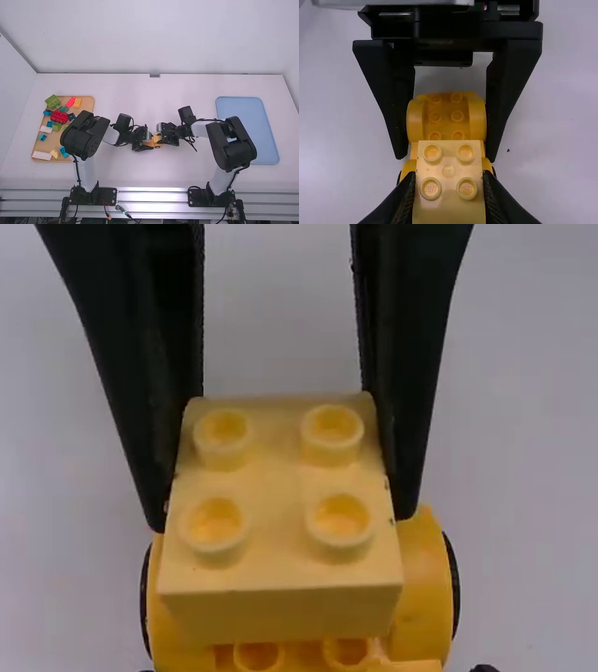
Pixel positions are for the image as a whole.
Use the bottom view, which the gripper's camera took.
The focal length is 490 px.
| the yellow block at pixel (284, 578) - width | 3 cm |
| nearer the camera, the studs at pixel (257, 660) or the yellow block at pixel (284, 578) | The yellow block |
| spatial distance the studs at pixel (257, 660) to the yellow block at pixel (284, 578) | 3 cm |
